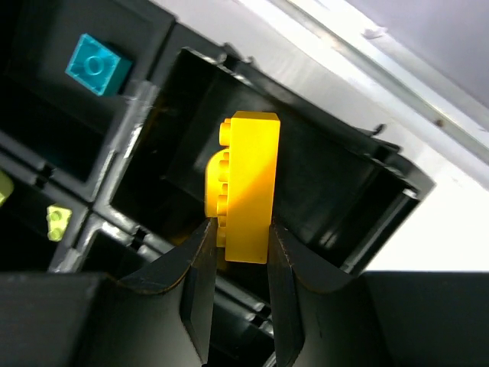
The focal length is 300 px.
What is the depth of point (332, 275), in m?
0.077
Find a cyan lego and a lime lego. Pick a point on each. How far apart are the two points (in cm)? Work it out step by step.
Cyan lego: pixel (94, 64), depth ~ 21.7 cm
Lime lego: pixel (56, 222), depth ~ 25.6 cm
Difference across the image ~ 13.1 cm
Depth difference = 25.6 - 21.7 = 3.9 cm
Straight-line distance = sqrt(difference across the image**2 + depth difference**2) = sqrt(13.1**2 + 3.9**2) = 13.7 cm
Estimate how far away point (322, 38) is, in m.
0.217
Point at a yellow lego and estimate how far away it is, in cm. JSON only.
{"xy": [246, 184], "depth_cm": 13.0}
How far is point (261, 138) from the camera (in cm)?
12.2
